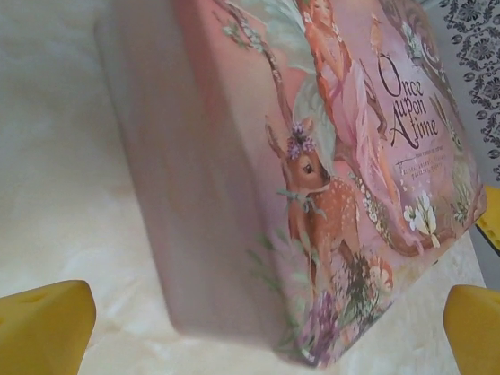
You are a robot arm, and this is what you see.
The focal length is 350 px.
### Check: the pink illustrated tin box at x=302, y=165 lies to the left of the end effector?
No.

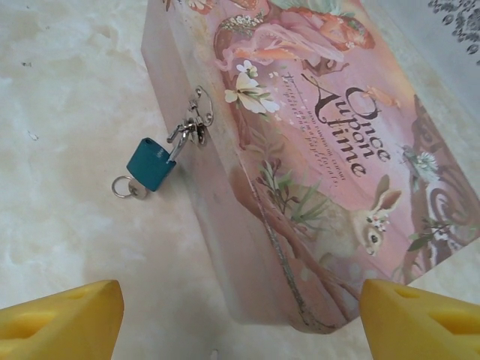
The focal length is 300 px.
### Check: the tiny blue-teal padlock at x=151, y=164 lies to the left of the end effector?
Yes.

